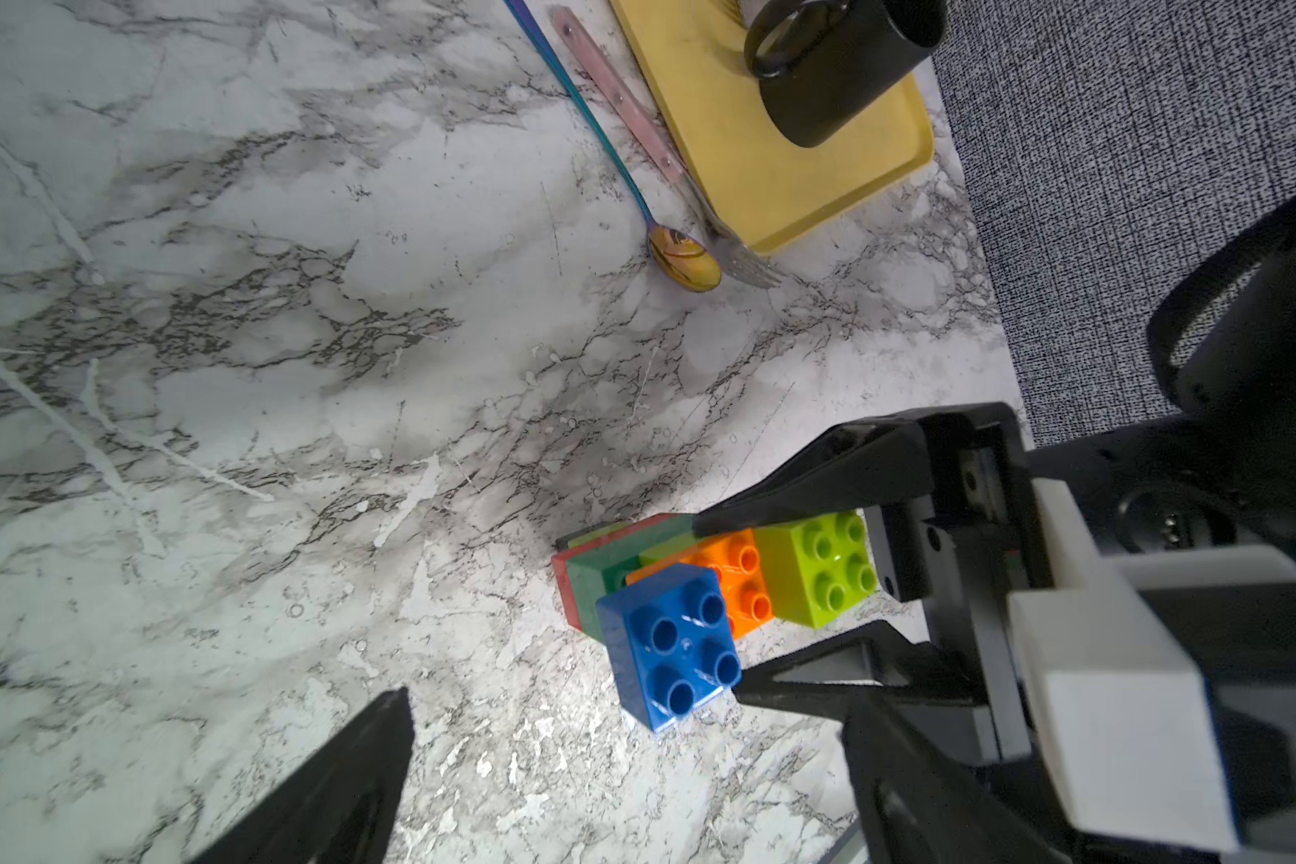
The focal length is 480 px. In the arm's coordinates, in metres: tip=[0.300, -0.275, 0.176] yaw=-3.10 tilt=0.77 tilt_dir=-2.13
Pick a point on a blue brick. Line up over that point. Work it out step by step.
Blue brick: pixel (670, 642)
Where the gripper would land: (459, 595)
Gap right in the image ≈ 0.033 m
Gap up in the image ≈ 0.003 m
Image right, in the arm's axes = (cos(yaw), sin(yaw)) = (cos(-3.10), sin(-3.10)) = (-0.999, -0.042)
Image up, in the arm's axes = (-sin(yaw), cos(yaw)) = (0.042, -0.999)
Move = gap right × image right + gap up × image up = 0.033 × (-0.999, -0.042) + 0.003 × (0.042, -0.999) = (-0.033, -0.004) m
Goal = tip + move = (0.300, -0.275) + (-0.033, -0.004) = (0.267, -0.279) m
Length of the move = √((-0.033)² + (-0.004)²) = 0.033 m
Lined up to begin with (within 0.02 m)? 0.033 ≥ 0.02, so no
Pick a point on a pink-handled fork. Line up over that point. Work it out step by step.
Pink-handled fork: pixel (615, 99)
Where the gripper would land: (459, 595)
Gap right in the image ≈ 0.080 m
Gap up in the image ≈ 0.275 m
Image right, in the arm's axes = (cos(yaw), sin(yaw)) = (cos(-3.10), sin(-3.10)) = (-0.999, -0.042)
Image up, in the arm's axes = (-sin(yaw), cos(yaw)) = (0.042, -0.999)
Move = gap right × image right + gap up × image up = 0.080 × (-0.999, -0.042) + 0.275 × (0.042, -0.999) = (-0.068, -0.278) m
Goal = tip + move = (0.300, -0.275) + (-0.068, -0.278) = (0.232, -0.553) m
Length of the move = √((-0.068)² + (-0.278)²) = 0.286 m
Lined up to begin with (within 0.02 m)? 0.286 ≥ 0.02, so no
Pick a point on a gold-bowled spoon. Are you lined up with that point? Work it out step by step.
Gold-bowled spoon: pixel (685, 258)
Where the gripper would land: (459, 595)
Gap right in the image ≈ 0.125 m
Gap up in the image ≈ 0.184 m
Image right, in the arm's axes = (cos(yaw), sin(yaw)) = (cos(-3.10), sin(-3.10)) = (-0.999, -0.042)
Image up, in the arm's axes = (-sin(yaw), cos(yaw)) = (0.042, -0.999)
Move = gap right × image right + gap up × image up = 0.125 × (-0.999, -0.042) + 0.184 × (0.042, -0.999) = (-0.117, -0.189) m
Goal = tip + move = (0.300, -0.275) + (-0.117, -0.189) = (0.183, -0.464) m
Length of the move = √((-0.117)² + (-0.189)²) = 0.222 m
Lined up (within 0.02 m)? 0.222 ≥ 0.02, so no
